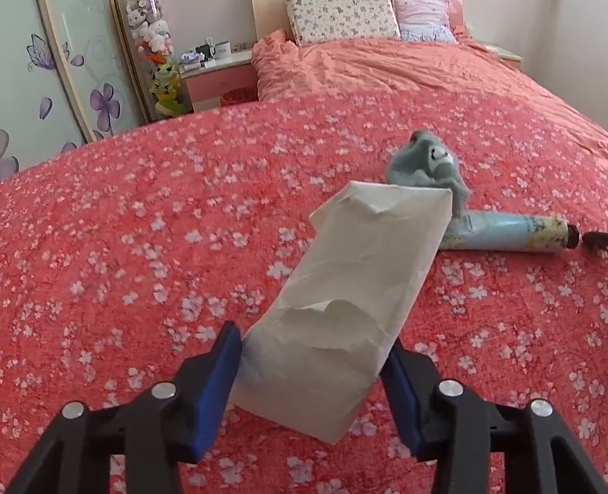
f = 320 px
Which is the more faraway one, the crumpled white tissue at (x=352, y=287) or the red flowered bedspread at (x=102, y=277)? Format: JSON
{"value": "red flowered bedspread"}
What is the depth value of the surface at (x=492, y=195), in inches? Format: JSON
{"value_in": 8.4}
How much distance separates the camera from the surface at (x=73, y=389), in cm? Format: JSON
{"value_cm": 13.3}
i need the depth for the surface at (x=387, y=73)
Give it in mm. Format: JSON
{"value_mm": 1185}
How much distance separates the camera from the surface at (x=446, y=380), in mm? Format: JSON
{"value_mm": 76}
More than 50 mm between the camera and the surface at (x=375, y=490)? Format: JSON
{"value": true}
